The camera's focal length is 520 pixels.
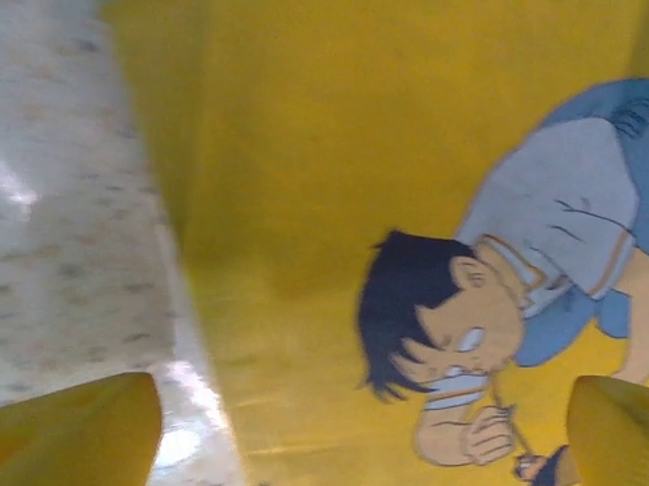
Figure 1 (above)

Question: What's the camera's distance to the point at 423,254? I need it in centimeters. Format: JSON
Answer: {"estimate_cm": 10.9}

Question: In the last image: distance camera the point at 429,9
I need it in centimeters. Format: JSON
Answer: {"estimate_cm": 9.4}

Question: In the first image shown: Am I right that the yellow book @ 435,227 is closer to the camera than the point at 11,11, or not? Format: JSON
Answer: {"estimate": false}

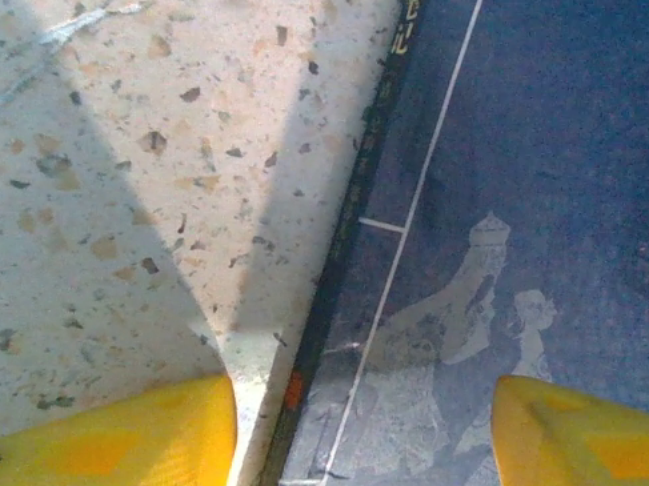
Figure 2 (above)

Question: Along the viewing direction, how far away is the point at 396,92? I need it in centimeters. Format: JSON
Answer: {"estimate_cm": 8.3}

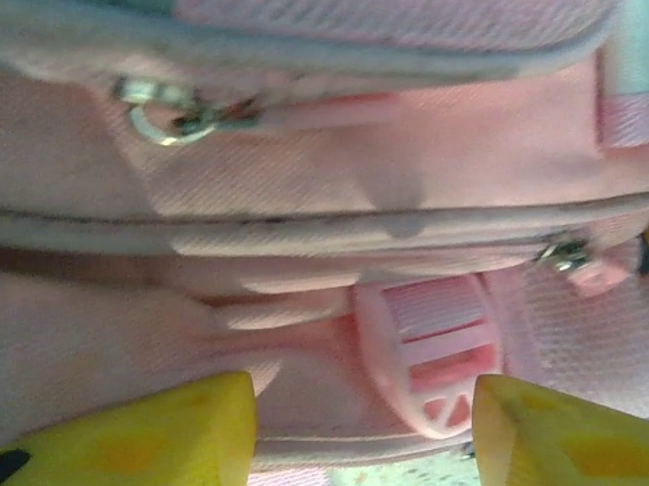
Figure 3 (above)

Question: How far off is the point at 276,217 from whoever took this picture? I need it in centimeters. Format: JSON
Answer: {"estimate_cm": 8.5}

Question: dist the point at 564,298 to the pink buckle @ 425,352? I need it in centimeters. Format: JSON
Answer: {"estimate_cm": 4.7}

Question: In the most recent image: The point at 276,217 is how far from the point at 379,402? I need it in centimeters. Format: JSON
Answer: {"estimate_cm": 4.6}

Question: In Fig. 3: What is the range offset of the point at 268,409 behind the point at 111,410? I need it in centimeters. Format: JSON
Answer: {"estimate_cm": 2.1}

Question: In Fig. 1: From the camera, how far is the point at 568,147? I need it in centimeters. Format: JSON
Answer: {"estimate_cm": 10.7}

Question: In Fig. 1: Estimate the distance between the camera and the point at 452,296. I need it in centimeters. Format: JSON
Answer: {"estimate_cm": 11.2}

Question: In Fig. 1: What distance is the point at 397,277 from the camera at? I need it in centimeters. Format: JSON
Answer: {"estimate_cm": 11.0}

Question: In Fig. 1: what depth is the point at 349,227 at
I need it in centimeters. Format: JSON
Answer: {"estimate_cm": 10.5}

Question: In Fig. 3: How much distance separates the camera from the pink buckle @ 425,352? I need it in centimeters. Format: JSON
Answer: {"estimate_cm": 10.1}

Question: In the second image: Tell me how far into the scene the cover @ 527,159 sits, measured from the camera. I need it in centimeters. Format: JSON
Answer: {"estimate_cm": 9.5}

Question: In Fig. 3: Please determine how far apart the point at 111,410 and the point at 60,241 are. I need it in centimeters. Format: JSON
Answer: {"estimate_cm": 2.6}

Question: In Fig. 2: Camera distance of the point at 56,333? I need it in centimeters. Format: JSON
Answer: {"estimate_cm": 8.3}

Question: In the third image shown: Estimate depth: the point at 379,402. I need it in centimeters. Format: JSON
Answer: {"estimate_cm": 10.5}

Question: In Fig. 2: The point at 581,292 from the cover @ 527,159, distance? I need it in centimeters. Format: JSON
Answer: {"estimate_cm": 3.4}

